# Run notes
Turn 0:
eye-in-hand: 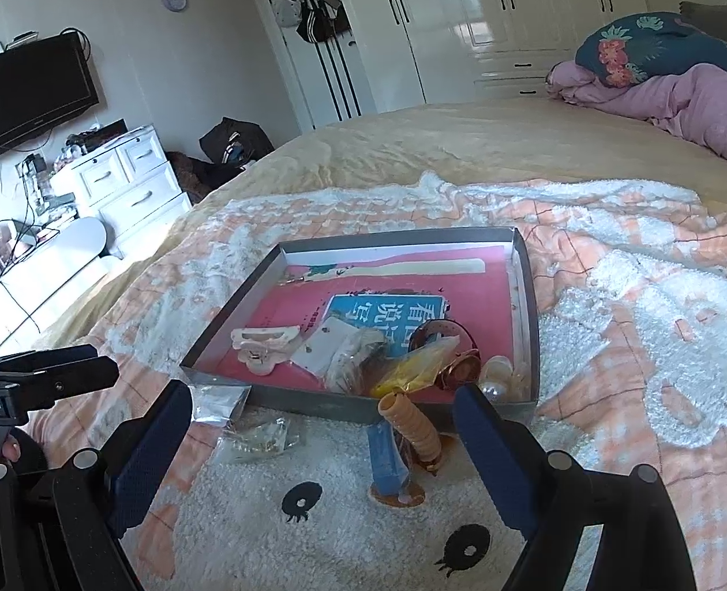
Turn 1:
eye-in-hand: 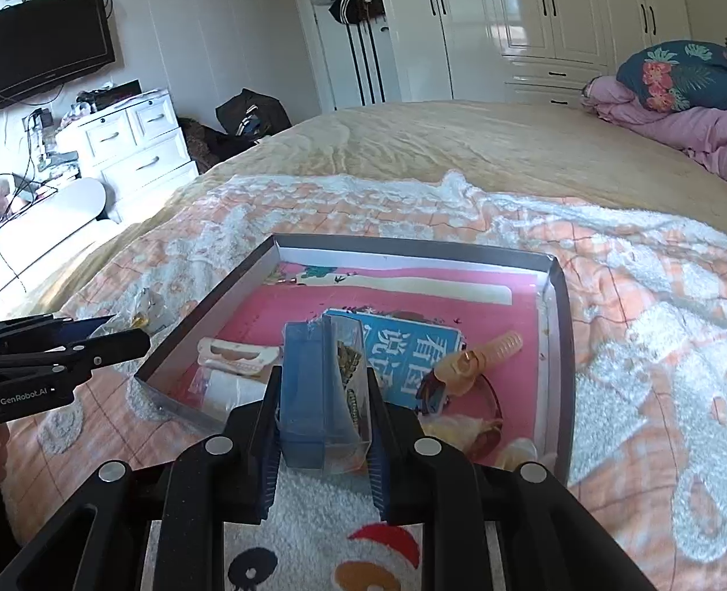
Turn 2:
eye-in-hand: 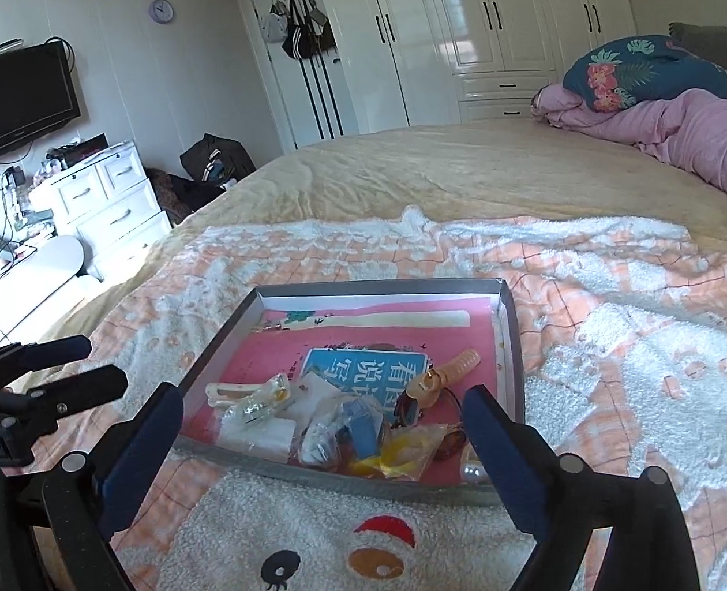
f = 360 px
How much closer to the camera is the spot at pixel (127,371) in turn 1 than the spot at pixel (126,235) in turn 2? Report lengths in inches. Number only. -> 43.1
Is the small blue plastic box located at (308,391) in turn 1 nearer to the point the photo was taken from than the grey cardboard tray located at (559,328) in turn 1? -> Yes.
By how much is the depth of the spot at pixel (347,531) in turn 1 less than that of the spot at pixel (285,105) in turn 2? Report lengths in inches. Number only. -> 116.5
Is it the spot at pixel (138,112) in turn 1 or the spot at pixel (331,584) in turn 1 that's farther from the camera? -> spot at pixel (138,112) in turn 1
